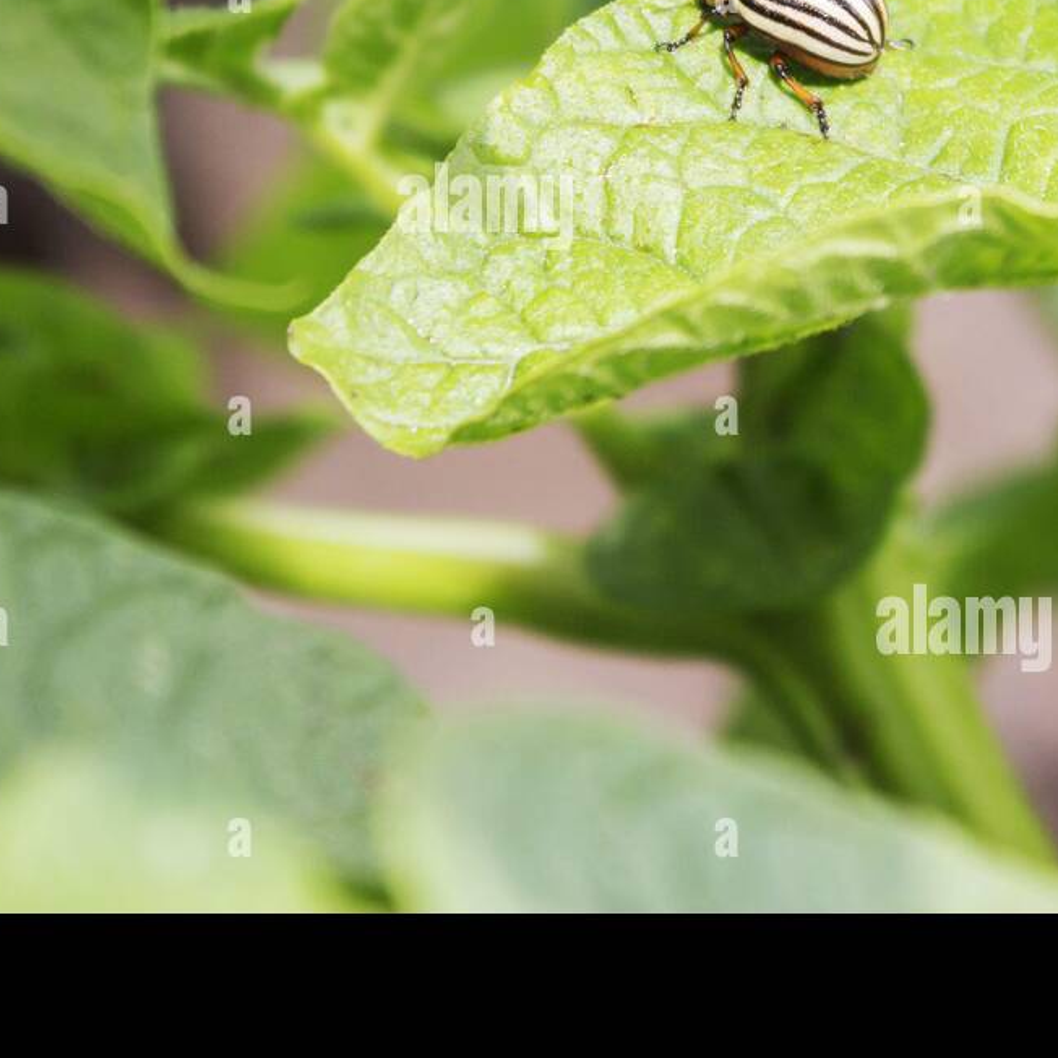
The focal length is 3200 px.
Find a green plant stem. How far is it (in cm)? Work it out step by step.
Location: (484, 581)
Edges: (154, 518), (820, 690)
Apparent span = √((820 − 154)² + (690 − 518)²) = 688 px
Physical span ≈ 3.7 cm
Distance = focal length × physical span / apparent span = 3200 × 3.7 / 688 = 17.2 cm
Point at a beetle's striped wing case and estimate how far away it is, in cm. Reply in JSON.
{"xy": [813, 4], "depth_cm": 14.6}
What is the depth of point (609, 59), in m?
0.137
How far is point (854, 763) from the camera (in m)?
0.168
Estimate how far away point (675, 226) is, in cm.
13.1
